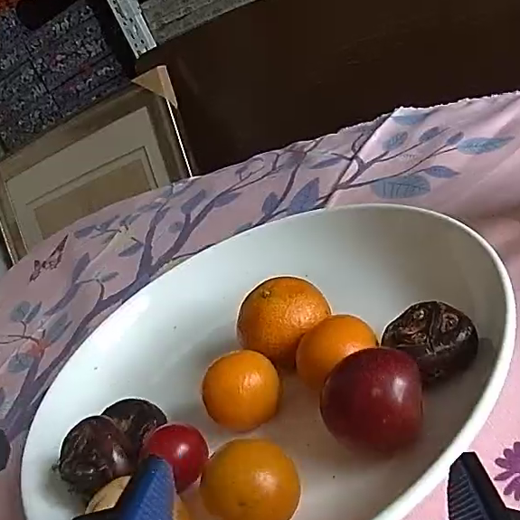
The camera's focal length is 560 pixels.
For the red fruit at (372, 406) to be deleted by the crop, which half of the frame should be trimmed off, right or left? right
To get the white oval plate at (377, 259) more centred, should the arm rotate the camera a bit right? yes
